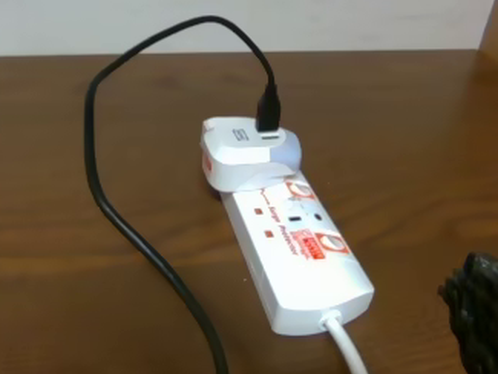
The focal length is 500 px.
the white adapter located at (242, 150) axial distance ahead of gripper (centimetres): 24
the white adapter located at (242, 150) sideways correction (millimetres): right 33
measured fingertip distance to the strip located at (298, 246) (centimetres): 23
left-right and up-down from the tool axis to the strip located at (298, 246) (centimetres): right 6; down 13
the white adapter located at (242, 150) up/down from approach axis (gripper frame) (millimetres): down 89
